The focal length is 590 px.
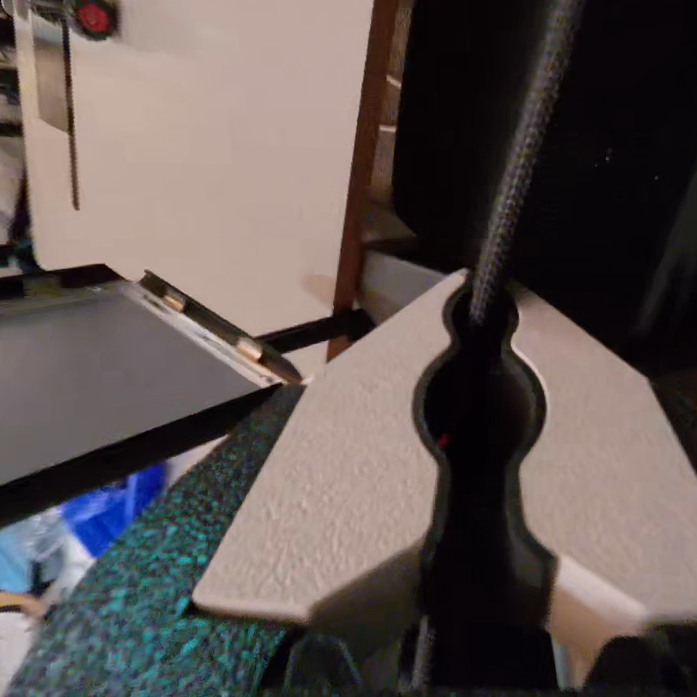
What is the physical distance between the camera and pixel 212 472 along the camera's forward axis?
87mm

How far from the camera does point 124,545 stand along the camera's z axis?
0.079 m

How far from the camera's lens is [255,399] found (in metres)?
0.451

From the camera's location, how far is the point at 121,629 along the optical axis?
7.0 cm

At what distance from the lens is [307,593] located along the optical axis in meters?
0.069

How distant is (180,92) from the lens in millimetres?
795

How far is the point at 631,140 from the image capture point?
0.342 meters
